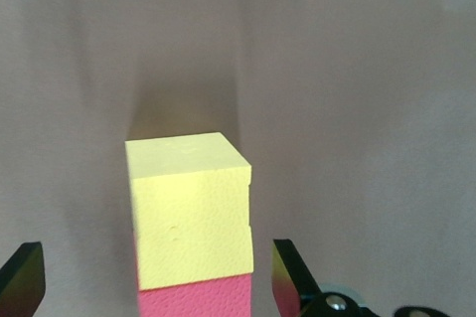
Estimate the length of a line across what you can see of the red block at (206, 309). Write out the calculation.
Actual span ~ 5.5 cm
Opposite edges: (139, 309), (250, 309)
Span in the image = 250 - 139 = 111 px
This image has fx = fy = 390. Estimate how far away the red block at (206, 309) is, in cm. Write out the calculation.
Depth = focal length * actual span / span in the image = 390 * 5.5 / 111 = 19.3 cm
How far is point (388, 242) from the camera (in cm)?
29.0
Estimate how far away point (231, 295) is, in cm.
18.5
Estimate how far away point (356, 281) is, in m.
0.29
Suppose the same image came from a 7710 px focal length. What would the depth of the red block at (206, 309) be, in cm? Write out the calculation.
Depth = focal length * actual span / span in the image = 7710 * 5.5 / 111 = 382.0 cm
